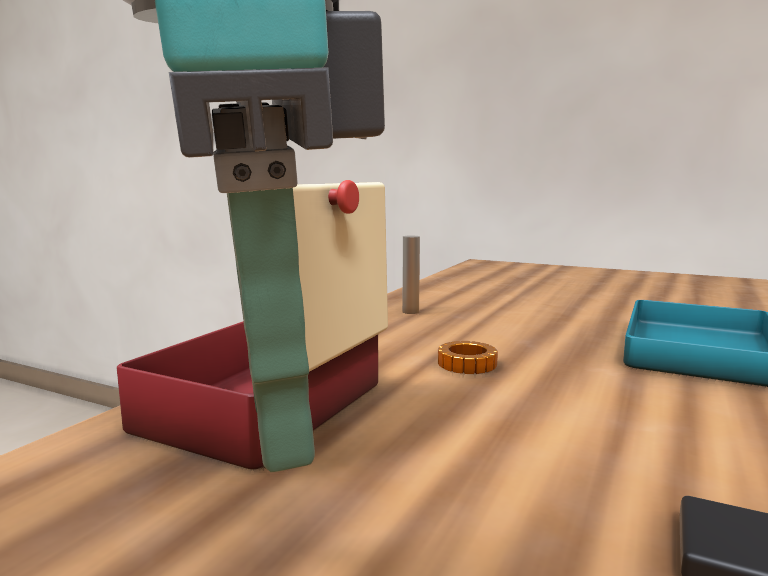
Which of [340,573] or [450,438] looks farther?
[450,438]

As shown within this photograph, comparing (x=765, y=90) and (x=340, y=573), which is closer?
(x=340, y=573)

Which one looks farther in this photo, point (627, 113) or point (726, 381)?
point (627, 113)

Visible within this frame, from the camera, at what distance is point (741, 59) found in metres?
1.132

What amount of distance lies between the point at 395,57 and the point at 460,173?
347mm

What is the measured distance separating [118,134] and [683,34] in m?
1.735

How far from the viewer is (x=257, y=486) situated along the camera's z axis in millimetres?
296

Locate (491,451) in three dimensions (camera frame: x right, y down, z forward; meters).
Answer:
(0.064, 0.097, 0.333)

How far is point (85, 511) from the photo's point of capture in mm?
274

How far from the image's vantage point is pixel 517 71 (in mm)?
1329

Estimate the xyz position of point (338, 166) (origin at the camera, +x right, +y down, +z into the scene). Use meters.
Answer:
(-0.128, -0.343, 1.590)

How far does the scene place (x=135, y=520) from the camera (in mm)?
267

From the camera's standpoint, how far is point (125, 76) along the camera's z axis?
189.6 centimetres

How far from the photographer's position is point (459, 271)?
37.31 inches

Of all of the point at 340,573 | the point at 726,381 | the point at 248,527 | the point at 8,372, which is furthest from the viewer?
the point at 8,372

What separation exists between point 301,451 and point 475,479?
0.142 metres

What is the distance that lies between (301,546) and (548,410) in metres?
0.209

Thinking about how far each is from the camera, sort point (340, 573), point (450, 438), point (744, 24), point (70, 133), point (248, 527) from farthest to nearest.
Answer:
point (70, 133), point (744, 24), point (450, 438), point (248, 527), point (340, 573)

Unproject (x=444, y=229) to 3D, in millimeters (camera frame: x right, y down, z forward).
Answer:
(159, -154, 1481)

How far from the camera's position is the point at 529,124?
1.338m

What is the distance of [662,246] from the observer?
4.123 feet

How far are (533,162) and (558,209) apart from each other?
12.8 centimetres

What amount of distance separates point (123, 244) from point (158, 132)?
0.445 metres
